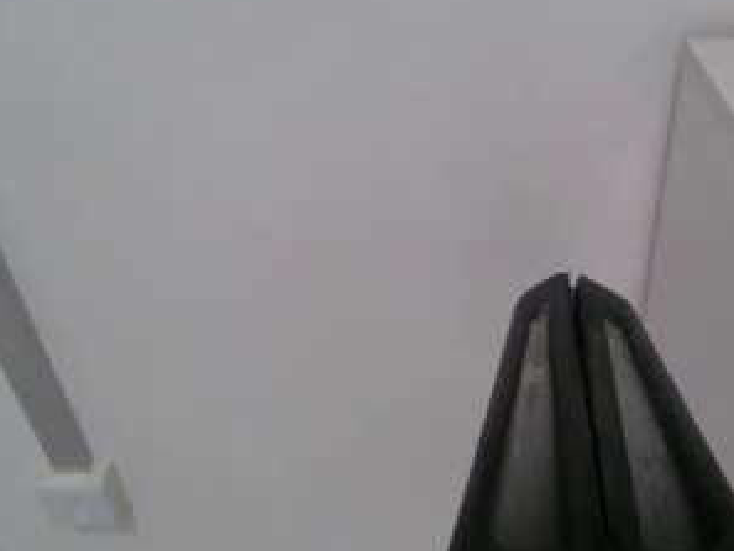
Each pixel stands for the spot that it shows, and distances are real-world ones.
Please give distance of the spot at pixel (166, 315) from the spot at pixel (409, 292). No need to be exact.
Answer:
207 millimeters
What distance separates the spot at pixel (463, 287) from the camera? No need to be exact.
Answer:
686 millimeters
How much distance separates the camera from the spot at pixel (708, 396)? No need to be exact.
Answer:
501 millimeters
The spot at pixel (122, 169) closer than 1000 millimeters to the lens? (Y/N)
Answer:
Y
